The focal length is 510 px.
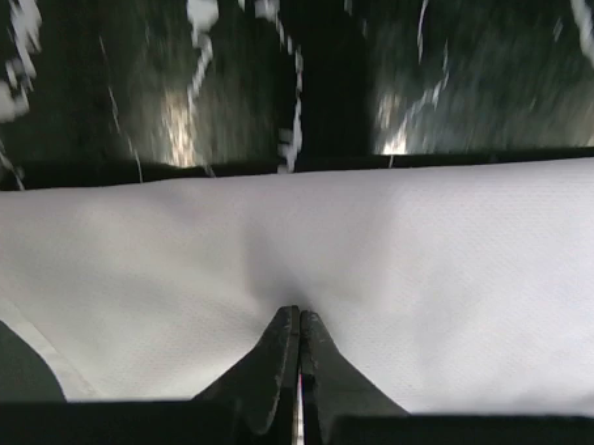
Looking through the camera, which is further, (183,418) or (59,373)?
(59,373)

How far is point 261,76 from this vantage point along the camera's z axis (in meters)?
0.124

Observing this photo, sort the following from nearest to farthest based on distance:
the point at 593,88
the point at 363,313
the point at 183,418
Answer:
the point at 183,418, the point at 593,88, the point at 363,313

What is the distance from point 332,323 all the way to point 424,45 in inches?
3.05

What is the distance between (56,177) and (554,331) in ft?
0.473

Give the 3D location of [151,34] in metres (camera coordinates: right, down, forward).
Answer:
(-0.034, -0.043, 0.121)

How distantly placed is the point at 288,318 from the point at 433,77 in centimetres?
7.0

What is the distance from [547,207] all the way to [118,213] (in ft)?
0.369

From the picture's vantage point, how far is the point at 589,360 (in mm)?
145

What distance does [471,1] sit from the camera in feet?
0.381

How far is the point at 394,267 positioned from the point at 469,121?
0.042m

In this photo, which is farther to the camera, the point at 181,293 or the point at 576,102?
the point at 181,293

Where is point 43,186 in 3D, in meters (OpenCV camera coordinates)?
(-0.067, -0.009, 0.137)

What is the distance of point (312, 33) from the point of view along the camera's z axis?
12.0cm

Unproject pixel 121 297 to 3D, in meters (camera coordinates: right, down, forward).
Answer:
(-0.050, 0.022, 0.145)

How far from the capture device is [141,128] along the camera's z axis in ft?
0.427

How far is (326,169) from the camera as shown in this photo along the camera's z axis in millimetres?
133

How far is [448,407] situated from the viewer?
154 mm

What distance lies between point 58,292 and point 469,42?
127 millimetres

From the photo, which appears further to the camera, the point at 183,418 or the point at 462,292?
the point at 462,292

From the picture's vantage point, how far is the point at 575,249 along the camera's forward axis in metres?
0.135

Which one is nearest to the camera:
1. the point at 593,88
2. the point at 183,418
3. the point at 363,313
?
the point at 183,418

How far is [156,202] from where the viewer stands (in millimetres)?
135
